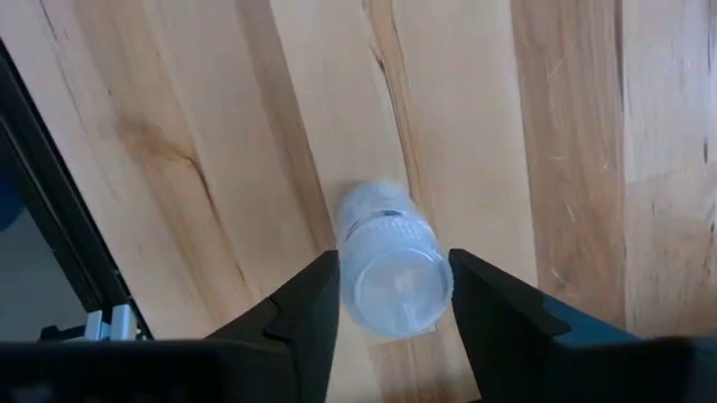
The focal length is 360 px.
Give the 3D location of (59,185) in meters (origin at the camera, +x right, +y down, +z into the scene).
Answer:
(-0.122, -0.007, 0.143)

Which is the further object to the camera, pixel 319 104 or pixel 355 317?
pixel 319 104

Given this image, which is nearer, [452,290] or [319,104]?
[452,290]

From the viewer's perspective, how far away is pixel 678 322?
0.189 meters

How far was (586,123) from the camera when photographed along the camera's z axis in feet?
0.503

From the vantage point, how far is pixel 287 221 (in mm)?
155

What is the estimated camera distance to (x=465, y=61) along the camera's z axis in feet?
0.465

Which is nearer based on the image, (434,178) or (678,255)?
(434,178)

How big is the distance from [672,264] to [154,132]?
24.5cm

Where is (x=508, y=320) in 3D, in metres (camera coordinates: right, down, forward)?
(0.028, 0.023, 0.071)

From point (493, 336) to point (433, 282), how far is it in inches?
0.91

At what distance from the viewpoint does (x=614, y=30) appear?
5.62 inches

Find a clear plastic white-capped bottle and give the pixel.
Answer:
(388, 269)

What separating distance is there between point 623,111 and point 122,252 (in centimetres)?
22.2

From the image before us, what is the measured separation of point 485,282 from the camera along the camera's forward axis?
0.081 metres

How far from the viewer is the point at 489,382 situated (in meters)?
0.081

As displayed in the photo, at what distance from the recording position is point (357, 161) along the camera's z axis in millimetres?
150
